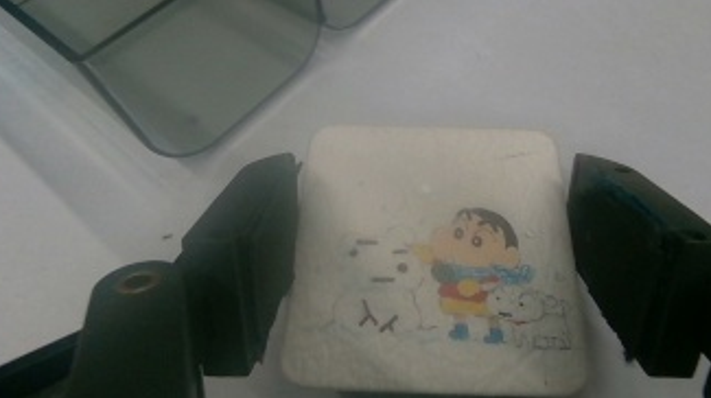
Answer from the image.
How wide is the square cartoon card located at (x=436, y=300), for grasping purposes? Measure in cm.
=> About 5.1 centimeters
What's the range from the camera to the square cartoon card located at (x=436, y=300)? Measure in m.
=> About 0.083 meters
